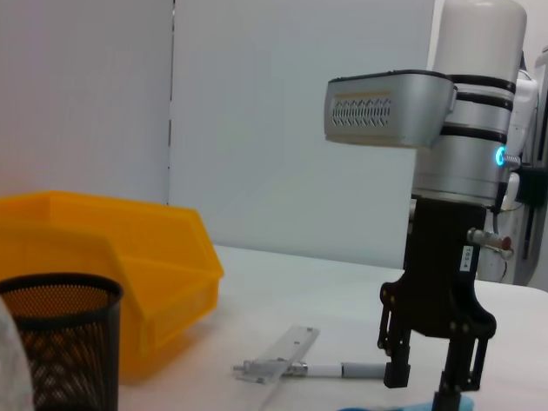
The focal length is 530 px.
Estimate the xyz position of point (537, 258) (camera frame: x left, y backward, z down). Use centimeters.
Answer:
(-94.9, -194.6, 19.2)

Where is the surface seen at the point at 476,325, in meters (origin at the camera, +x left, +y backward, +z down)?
(-0.116, -0.310, 0.069)

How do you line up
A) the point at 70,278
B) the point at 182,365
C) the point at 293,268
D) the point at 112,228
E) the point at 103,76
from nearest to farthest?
1. the point at 70,278
2. the point at 182,365
3. the point at 112,228
4. the point at 103,76
5. the point at 293,268

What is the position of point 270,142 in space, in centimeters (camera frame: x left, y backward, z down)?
(0.6, -84.1, -10.0)

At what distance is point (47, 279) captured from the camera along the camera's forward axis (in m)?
0.351

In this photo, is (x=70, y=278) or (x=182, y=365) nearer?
(x=70, y=278)

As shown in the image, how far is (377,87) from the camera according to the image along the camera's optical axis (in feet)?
0.998

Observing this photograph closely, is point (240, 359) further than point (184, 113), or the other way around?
point (184, 113)

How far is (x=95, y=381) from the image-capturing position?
309mm

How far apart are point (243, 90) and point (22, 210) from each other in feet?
1.346

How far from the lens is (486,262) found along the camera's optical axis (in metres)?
1.882

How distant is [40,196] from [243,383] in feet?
0.977

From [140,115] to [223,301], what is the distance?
0.326m

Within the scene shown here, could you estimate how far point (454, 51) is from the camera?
1.001 ft

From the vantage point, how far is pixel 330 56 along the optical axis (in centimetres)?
79.6

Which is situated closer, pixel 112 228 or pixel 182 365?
pixel 182 365

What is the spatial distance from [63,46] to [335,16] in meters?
0.389

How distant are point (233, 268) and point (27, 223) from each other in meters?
0.368

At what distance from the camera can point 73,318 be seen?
28.8cm

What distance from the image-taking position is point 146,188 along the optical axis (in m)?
0.824

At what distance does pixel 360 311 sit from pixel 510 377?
17.8 cm

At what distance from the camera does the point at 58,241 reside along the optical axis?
41.8 cm

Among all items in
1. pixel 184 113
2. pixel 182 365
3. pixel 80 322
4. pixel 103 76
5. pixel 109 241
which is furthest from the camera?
pixel 184 113
